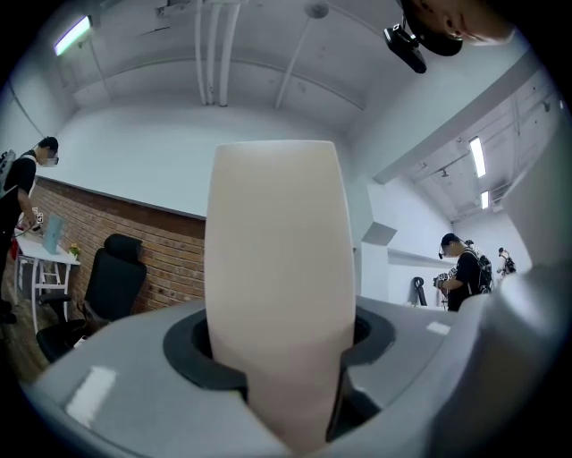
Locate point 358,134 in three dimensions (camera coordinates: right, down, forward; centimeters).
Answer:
(103.7, -129.5, 152.3)

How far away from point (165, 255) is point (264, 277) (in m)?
1.146

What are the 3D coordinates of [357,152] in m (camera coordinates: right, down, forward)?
(0.965, -0.984, 1.511)

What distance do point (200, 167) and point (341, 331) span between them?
4.090 ft

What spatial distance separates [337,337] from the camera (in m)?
0.062

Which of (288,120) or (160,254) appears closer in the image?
(160,254)

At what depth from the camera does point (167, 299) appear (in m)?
0.711

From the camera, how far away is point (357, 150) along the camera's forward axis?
152.1cm

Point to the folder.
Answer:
(278, 286)

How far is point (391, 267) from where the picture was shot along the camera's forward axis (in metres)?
1.450

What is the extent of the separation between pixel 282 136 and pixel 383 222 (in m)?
1.366

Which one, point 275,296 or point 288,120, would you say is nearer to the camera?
point 275,296

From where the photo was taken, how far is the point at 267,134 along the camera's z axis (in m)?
1.268

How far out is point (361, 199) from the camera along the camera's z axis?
120.6 cm

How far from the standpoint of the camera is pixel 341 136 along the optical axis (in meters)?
1.773

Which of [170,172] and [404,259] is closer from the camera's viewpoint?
[170,172]

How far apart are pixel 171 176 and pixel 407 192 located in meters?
3.332

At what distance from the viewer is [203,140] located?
101.1 cm
